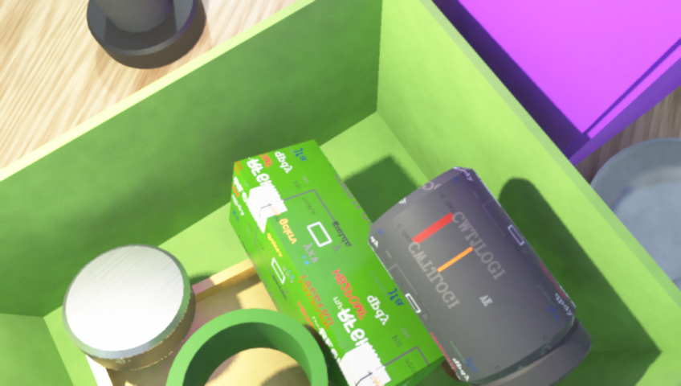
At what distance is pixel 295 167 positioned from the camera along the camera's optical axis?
14.85 inches

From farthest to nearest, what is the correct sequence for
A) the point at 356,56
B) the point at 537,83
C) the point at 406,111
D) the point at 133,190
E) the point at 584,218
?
the point at 406,111 → the point at 356,56 → the point at 133,190 → the point at 537,83 → the point at 584,218

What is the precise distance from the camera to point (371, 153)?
51.6 centimetres

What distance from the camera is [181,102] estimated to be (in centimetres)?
32.5

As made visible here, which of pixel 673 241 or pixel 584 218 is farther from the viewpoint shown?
pixel 673 241

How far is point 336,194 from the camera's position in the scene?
1.217 ft

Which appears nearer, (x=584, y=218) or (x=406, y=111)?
(x=584, y=218)

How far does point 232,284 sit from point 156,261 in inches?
3.28

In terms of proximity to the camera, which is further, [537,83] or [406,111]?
[406,111]

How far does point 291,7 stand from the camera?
1.034 ft

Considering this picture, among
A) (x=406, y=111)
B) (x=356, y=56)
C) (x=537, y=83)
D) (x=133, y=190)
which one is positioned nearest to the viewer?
(x=537, y=83)

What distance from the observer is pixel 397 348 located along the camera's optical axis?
1.013 ft

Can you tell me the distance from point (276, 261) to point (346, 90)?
0.577 ft

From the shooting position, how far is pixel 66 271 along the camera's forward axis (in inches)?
16.91

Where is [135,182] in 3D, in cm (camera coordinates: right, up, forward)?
(-15.4, 0.8, 37.4)

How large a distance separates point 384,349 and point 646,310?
0.150 m

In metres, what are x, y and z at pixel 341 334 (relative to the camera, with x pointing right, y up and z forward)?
(0.001, -0.087, 0.306)

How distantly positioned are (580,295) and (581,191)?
10.8 cm

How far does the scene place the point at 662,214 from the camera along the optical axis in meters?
0.483

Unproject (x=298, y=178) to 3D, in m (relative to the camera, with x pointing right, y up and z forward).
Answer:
(-0.031, 0.010, 0.371)

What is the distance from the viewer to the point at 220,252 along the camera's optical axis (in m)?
0.492

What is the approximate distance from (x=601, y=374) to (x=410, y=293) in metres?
0.145
